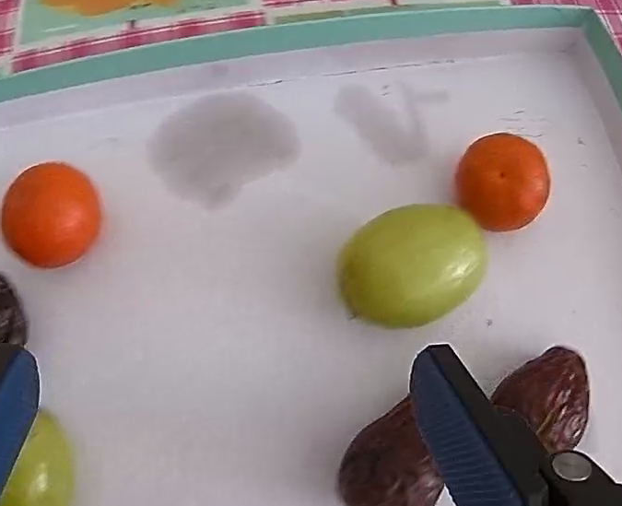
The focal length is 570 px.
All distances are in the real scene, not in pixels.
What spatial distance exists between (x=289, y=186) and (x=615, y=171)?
14.5 cm

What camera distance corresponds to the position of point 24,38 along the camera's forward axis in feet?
0.76

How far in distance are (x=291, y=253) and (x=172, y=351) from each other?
0.06 m

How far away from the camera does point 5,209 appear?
6.93 inches

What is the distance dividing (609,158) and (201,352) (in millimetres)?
190

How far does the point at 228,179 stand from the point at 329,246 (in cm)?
4.7

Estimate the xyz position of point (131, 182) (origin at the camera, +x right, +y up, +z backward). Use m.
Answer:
(-0.070, 0.027, -0.212)

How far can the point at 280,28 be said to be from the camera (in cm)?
20.6

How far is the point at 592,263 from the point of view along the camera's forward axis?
0.687ft

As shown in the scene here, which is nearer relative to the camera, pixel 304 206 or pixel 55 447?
pixel 55 447

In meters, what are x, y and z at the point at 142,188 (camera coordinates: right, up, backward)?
(-0.065, 0.025, -0.211)

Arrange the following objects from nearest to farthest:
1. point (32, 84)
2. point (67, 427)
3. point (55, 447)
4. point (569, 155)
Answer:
1. point (55, 447)
2. point (67, 427)
3. point (32, 84)
4. point (569, 155)

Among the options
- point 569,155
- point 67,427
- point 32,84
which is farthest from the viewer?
point 569,155

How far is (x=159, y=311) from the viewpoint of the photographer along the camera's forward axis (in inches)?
7.73

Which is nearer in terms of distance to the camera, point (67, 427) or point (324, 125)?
point (67, 427)

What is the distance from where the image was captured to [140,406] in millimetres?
185

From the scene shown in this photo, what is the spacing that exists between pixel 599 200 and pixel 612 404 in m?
0.08

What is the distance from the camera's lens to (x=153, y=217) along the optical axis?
208 mm

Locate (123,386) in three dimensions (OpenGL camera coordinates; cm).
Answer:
(-6.4, -4.8, -18.7)

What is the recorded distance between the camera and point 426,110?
0.23 metres

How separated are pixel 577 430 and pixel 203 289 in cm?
13.9

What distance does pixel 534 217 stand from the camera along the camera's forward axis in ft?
0.64
